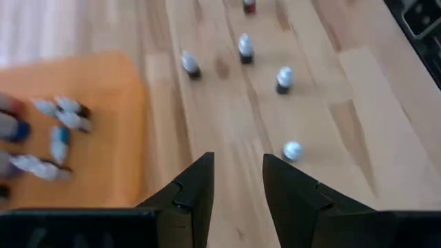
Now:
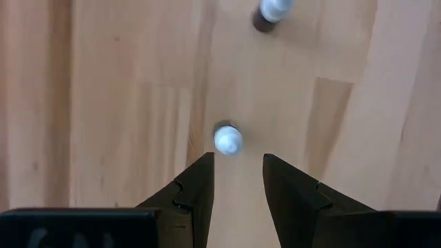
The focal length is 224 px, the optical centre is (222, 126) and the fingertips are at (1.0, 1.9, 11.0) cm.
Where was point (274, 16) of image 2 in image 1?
[286, 83]
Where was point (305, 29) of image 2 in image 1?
[306, 85]
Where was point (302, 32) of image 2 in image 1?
[305, 86]
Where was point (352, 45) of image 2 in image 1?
[337, 81]
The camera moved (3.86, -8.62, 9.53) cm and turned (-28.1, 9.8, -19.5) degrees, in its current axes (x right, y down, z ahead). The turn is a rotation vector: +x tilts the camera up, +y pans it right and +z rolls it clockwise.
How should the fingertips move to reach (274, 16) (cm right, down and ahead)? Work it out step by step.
In image 1: (286, 83)
Lens distortion: small
Corrected for the turn = (286, 83) rotated by (28.1, -9.8, 19.5) degrees = (289, -22)
Shift in y = -22 - 16 = -38 px
Pixels from centre = -22 - 126 = -148 px
Depth = (focal length * move down - pixels from centre * move ahead) / shift = (224 * (-8.62) - (-148) * 9.53) / (-38) = (-1930.88 - (-1410.44)) / (-38) = -520.44 / (-38) = 13.7 cm
Right of the camera = (x - centre x) * depth / focal length = (274 - 222) * 13.7 / 224 = 3.2 cm
Down from the camera = (y - centre y) * depth / focal length = (16 - 126) * 13.7 / 224 = -6.7 cm
Offset = (right, down, depth) - fingertips = (3.2, -6.7, 13.7) - (1.0, 1.9, 11.0) = (2.2, -8.6, 2.7) cm
If I closed now, would that point be between the fingertips? no
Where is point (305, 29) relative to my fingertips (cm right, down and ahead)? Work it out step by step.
In image 1: (306, 85)
Lens distortion: small
Corrected for the turn = (306, 85) rotated by (28.1, -9.8, 19.5) degrees = (307, -10)
Shift in y = -10 - 29 = -39 px
Pixels from centre = -10 - 126 = -136 px
Depth = (focal length * move down - pixels from centre * move ahead) / shift = (224 * (-8.62) - (-136) * 9.53) / (-39) = (-1930.88 - (-1296.08)) / (-39) = -634.8 / (-39) = 16.3 cm
Right of the camera = (x - centre x) * depth / focal length = (305 - 222) * 16.3 / 224 = 6.0 cm
Down from the camera = (y - centre y) * depth / focal length = (29 - 126) * 16.3 / 224 = -7.1 cm
Offset = (right, down, depth) - fingertips = (6.0, -7.1, 16.3) - (1.0, 1.9, 11.0) = (5.0, -9.0, 5.3) cm
If I closed now, would that point be between the fingertips? no
